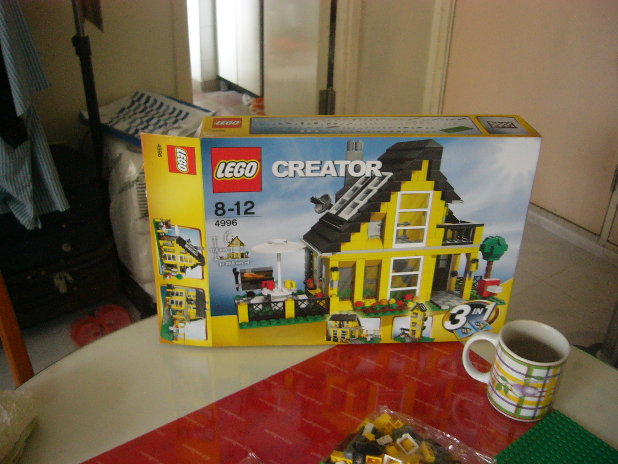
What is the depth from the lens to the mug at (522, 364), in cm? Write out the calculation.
Edge pixels: (462, 355), (568, 355)
Physical size across the line of sight: about 13.0 cm
Size in the image = 568 - 462 = 106 px
Focal length: about 620 px
Depth = focal length * physical size / size in the image = 620 * 13.0 / 106 = 76.0 cm
